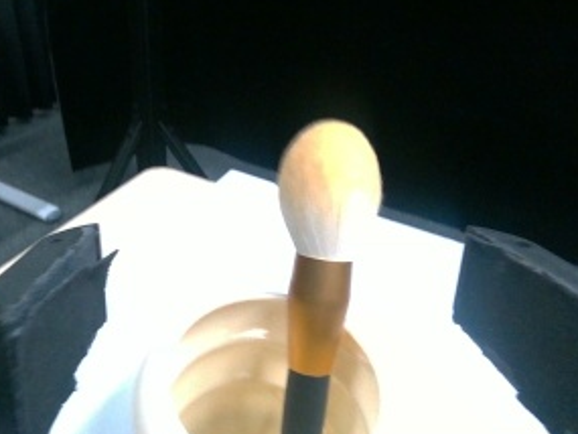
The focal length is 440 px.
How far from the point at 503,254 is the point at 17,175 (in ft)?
6.251

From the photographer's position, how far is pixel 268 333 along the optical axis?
19.2 centimetres

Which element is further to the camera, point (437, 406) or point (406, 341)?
point (406, 341)

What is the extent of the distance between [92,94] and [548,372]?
156.5 cm

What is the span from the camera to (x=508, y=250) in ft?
0.302

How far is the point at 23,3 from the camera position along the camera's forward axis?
6.036 feet

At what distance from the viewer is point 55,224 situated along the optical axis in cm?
142.2

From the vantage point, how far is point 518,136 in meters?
1.054

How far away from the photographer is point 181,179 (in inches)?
19.03

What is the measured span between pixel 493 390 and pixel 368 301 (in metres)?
0.097

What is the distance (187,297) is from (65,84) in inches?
51.72

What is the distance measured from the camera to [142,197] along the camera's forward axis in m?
0.448

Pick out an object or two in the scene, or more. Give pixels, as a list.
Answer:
- brush (329,191)
- cup (218,382)

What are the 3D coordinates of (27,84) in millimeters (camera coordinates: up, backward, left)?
(647, -1996, 1267)

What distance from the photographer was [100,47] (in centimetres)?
134.2

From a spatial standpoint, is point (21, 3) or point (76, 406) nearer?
point (76, 406)

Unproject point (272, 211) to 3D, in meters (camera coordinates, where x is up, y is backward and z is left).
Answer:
(0.005, -0.424, 0.017)

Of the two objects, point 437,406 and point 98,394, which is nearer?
point 98,394
